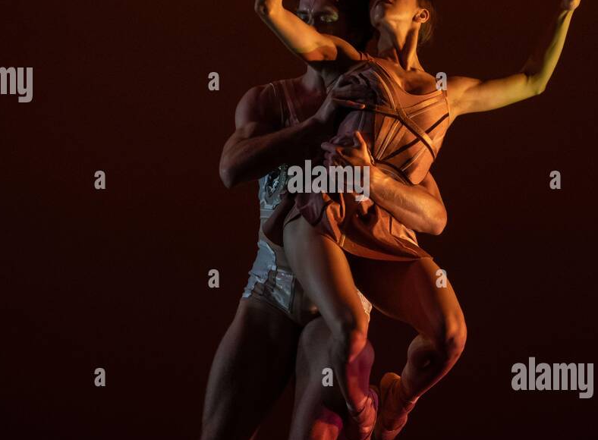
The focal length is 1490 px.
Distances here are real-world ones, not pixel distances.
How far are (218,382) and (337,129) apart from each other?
0.77 meters

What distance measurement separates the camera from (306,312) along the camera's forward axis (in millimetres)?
4107

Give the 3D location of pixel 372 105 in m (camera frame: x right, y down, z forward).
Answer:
(0.19, -0.30, 3.90)

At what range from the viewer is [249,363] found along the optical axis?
4.08 metres

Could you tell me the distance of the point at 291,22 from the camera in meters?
3.87

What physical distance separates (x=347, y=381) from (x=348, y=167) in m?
0.55

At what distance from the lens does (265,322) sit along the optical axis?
4.12 meters

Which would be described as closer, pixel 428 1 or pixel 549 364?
pixel 428 1

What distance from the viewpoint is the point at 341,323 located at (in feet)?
12.2

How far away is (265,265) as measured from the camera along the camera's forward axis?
13.7 feet

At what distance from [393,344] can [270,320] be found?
168 centimetres

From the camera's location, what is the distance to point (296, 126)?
395cm

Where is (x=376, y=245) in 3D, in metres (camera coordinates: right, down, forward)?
(0.20, 0.07, 3.91)

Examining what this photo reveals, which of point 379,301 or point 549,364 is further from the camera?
point 549,364

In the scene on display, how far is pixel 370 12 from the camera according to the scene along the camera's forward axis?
163 inches

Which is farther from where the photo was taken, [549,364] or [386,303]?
[549,364]

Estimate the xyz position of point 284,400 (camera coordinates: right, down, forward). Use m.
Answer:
(-0.06, 0.73, 6.02)

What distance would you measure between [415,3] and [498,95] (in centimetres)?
34

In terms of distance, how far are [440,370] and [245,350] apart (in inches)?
21.8

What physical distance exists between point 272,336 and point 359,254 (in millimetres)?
386

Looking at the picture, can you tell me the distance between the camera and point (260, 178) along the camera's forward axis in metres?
4.19
